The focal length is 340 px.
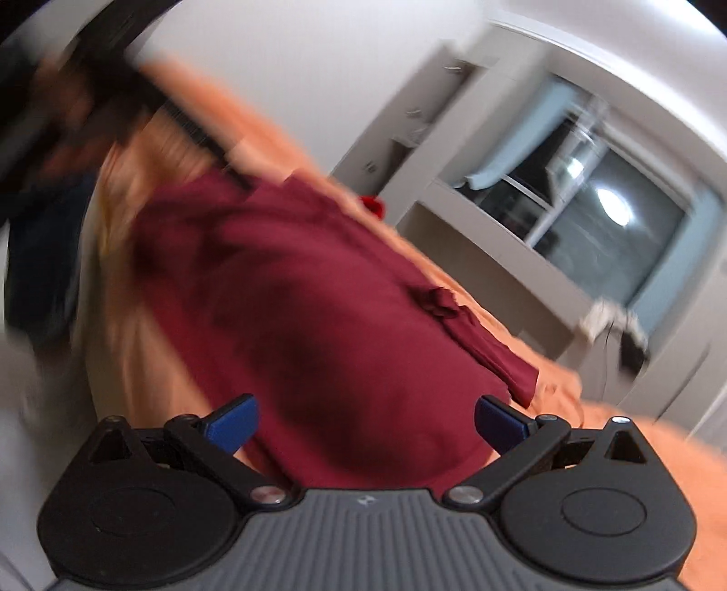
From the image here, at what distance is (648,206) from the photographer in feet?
6.711

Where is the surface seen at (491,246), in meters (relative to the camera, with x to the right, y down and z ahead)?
(0.755, -0.448, 1.953)

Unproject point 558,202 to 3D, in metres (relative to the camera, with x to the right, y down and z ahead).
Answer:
(1.524, -0.944, 2.298)

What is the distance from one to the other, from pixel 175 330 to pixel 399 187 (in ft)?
7.420

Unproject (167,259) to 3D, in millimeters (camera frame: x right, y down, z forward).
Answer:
(-169, -50, 247)

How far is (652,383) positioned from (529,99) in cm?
230.0

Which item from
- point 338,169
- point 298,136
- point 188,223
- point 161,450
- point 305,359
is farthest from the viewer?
point 338,169

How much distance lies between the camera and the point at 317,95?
1750mm

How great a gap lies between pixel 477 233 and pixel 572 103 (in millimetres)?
1662

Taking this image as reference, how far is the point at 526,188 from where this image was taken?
2459 mm

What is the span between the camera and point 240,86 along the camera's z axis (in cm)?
141.9

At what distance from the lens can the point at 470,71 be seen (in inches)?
84.49

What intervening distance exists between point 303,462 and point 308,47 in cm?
209.5

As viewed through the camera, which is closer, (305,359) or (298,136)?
(305,359)

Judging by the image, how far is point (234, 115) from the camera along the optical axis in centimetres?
69.4

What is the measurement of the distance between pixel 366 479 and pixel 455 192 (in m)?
2.184

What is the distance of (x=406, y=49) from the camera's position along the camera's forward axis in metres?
1.798

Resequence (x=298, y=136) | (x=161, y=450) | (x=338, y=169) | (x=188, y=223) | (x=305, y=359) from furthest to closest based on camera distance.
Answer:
(x=338, y=169) > (x=298, y=136) > (x=188, y=223) > (x=305, y=359) > (x=161, y=450)

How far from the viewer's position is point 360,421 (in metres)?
0.193

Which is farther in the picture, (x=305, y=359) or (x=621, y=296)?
(x=621, y=296)

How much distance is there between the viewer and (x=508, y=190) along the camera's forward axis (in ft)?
8.510

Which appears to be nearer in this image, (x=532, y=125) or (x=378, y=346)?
(x=378, y=346)

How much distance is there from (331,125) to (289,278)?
215.6cm
